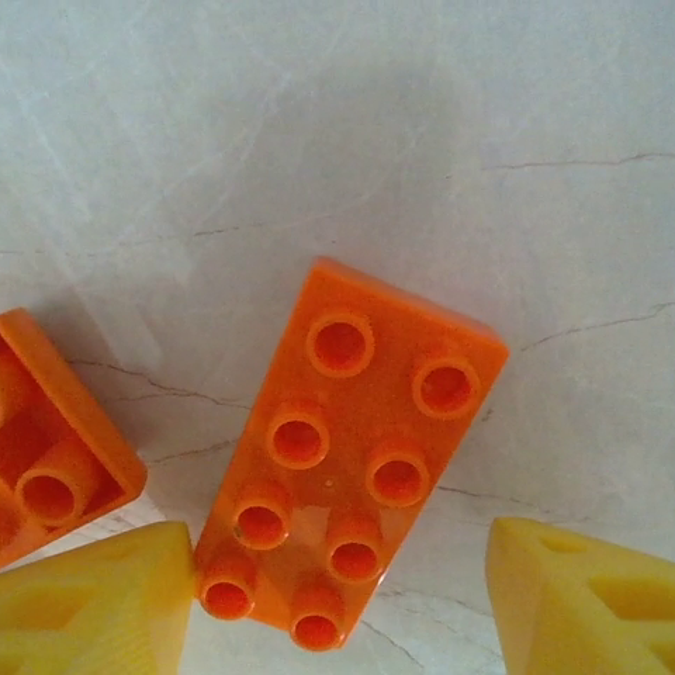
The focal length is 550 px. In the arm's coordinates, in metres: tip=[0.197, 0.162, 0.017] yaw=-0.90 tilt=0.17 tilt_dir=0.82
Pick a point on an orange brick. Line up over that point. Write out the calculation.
Orange brick: pixel (343, 450)
Where the gripper would land: (338, 547)
Gap right in the picture ≈ 0.001 m
Gap up in the picture ≈ 0.021 m
Picture right, in the arm's axes = (cos(yaw), sin(yaw)) = (cos(-0.90), sin(-0.90)) = (0.622, -0.783)
Picture up, in the arm's axes = (-sin(yaw), cos(yaw)) = (0.783, 0.622)
Move = gap right × picture right + gap up × picture up = 0.001 × (0.622, -0.783) + 0.021 × (0.783, 0.622) = (0.017, 0.012) m
New position = tip + move = (0.197, 0.162) + (0.017, 0.012) = (0.214, 0.174) m
Length of the move = √(0.017² + 0.012²) = 0.021 m
Lined up to begin with (within 0.02 m)? 0.021 ≥ 0.02, so no
